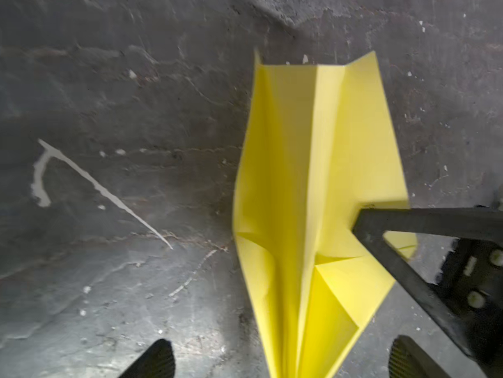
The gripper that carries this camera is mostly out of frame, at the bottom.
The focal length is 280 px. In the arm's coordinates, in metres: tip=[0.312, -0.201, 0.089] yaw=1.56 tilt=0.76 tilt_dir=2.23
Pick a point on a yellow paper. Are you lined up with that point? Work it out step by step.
Yellow paper: pixel (306, 245)
Going straight down, the gripper lands at: (197, 293)
Error right in the picture ≈ 0.036 m
Error up in the picture ≈ 0.028 m
Picture right, in the arm's axes = (cos(yaw), sin(yaw)) = (cos(1.56), sin(1.56)) = (0.011, 1.000)
Picture up, in the arm's axes = (-sin(yaw), cos(yaw)) = (-1.000, 0.011)
Move = error right · picture right + error up · picture up = 0.036 · (0.011, 1.000) + 0.028 · (-1.000, 0.011) = (-0.028, 0.036) m
Target = tip + move = (0.312, -0.201) + (-0.028, 0.036) = (0.284, -0.165) m
Distance to move = √((-0.028)² + 0.036²) = 0.046 m
Lined up (within 0.02 m)? 0.046 ≥ 0.02, so no
